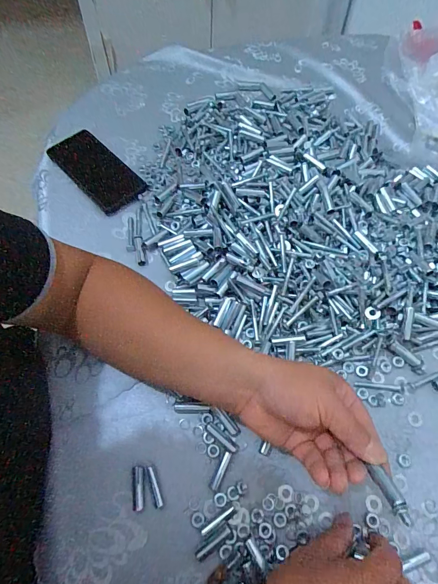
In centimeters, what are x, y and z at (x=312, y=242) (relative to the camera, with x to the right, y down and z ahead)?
(12.4, -6.6, 46.8)

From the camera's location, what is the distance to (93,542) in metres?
0.337

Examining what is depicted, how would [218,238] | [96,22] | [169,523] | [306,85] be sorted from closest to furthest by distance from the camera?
1. [169,523]
2. [218,238]
3. [306,85]
4. [96,22]

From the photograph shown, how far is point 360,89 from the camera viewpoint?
0.648 metres

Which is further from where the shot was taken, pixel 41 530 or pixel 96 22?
pixel 96 22

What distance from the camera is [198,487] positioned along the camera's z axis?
36.0 centimetres

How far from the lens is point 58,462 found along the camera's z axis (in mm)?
369

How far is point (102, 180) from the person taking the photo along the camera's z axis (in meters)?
0.532

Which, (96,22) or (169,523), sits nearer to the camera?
(169,523)

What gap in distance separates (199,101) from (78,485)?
22.93 inches

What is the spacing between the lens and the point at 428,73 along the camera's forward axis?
0.600 meters

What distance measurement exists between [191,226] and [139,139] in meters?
0.207

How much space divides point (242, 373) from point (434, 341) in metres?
0.274

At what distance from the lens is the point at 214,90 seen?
2.051 ft

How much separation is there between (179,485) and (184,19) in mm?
1324

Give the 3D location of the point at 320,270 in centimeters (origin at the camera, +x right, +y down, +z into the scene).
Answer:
(12.5, -2.7, 43.6)

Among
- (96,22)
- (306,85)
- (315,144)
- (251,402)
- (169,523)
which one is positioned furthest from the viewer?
(96,22)

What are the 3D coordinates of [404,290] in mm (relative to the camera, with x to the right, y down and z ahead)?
(224, -1, 425)

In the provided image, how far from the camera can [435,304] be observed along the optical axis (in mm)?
440

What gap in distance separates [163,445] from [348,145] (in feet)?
1.692

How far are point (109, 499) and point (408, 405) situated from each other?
1.111 ft

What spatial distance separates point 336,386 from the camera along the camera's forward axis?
30.3cm

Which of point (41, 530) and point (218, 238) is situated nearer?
point (41, 530)
